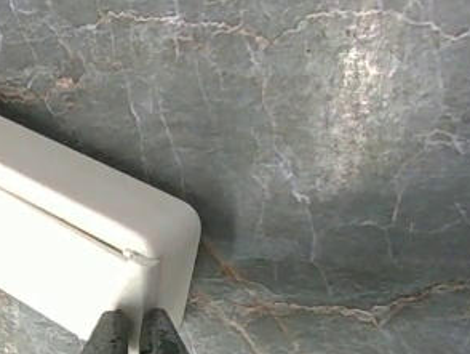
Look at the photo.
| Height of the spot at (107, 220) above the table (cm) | 2.1 |
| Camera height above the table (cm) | 12.1 |
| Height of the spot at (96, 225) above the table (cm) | 2.2 |
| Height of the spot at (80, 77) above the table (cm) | 0.0 |
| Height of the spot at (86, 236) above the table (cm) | 2.2 |
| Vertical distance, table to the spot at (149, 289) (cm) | 2.0 |
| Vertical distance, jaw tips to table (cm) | 1.8 |
